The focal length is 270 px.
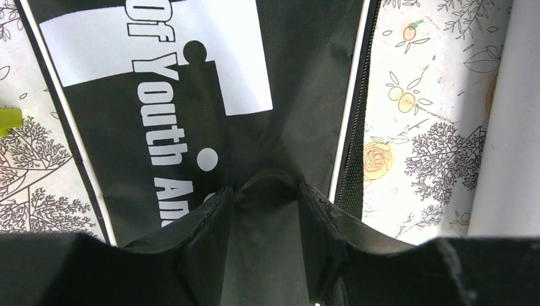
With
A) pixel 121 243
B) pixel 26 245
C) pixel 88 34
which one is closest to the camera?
pixel 26 245

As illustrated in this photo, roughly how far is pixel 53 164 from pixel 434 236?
0.841 feet

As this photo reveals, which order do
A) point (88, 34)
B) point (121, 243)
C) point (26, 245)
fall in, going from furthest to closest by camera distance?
point (121, 243) → point (88, 34) → point (26, 245)

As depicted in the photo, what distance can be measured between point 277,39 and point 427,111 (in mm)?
109

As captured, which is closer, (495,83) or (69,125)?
(69,125)

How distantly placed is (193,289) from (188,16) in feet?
0.44

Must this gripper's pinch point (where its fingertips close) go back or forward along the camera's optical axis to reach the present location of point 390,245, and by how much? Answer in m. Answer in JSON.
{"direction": "back", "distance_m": 0.082}

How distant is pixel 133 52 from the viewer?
14.6 cm

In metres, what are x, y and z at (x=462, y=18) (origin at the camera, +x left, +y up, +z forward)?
(-0.119, 0.086, 0.169)

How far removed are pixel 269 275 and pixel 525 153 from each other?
6.62 inches

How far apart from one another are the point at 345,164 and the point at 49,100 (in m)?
0.18

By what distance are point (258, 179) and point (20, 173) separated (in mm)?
135

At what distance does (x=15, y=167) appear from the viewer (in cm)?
15.3

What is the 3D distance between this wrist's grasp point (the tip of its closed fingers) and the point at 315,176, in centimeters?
4.2

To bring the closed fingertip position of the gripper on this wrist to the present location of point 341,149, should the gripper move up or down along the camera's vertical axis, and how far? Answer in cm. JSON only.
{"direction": "up", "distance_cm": 2.3}

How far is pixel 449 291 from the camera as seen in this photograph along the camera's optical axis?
30mm

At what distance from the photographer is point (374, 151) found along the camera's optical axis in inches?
7.09

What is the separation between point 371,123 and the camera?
0.577 feet

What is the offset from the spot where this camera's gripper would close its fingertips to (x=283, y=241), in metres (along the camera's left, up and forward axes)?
(-0.010, -0.039, 0.035)

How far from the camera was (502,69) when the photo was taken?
6.34 inches

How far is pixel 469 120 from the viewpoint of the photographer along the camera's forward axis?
185mm

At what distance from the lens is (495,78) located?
0.592ft

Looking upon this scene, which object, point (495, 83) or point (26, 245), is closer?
point (26, 245)

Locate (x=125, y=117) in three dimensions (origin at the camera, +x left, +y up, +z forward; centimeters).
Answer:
(8.1, 2.1, 15.2)

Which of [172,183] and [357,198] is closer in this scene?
[172,183]

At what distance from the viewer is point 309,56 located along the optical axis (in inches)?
6.18

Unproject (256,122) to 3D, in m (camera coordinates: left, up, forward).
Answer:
(0.009, 0.020, 0.162)
